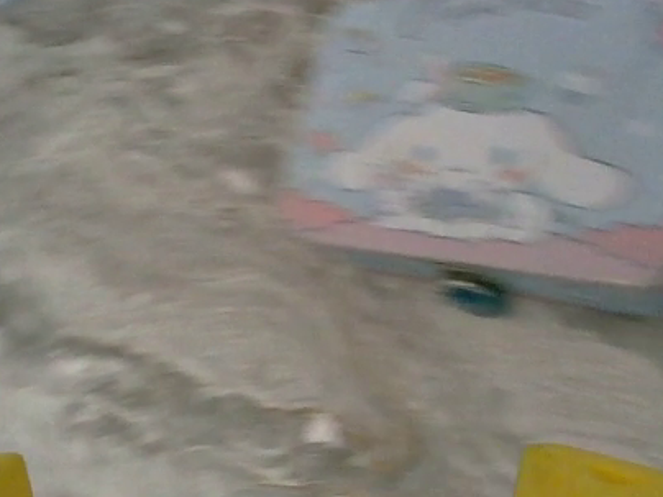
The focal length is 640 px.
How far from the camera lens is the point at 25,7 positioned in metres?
0.68

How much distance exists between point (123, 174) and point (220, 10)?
15.3cm

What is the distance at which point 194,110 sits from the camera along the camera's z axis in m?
0.48

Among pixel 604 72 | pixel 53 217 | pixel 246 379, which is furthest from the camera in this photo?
pixel 53 217

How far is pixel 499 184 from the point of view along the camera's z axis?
0.872 feet

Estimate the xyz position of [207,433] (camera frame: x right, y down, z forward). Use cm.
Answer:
(-7.7, 11.5, 39.4)

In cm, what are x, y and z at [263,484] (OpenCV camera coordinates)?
(-3.9, 13.5, 36.6)

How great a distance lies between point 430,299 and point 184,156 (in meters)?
0.23

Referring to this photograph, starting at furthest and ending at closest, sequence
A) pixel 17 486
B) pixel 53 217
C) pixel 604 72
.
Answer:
pixel 53 217, pixel 604 72, pixel 17 486

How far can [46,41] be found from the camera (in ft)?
2.07

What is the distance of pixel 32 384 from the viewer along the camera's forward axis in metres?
0.49

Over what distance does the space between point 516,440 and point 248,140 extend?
0.26m

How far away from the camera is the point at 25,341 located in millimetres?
512

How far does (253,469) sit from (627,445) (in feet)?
0.64

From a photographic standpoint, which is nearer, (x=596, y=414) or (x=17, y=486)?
(x=17, y=486)

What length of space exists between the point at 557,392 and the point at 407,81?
0.16m

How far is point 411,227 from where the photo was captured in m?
0.28

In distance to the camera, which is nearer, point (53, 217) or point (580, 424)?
point (580, 424)

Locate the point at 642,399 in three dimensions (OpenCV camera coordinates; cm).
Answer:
(13.2, 6.4, 28.7)

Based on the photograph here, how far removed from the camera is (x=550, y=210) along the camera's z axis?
0.25 metres

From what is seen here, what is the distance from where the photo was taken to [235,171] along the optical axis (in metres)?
0.44

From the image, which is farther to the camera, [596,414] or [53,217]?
[53,217]

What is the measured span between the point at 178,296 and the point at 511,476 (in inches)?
9.56
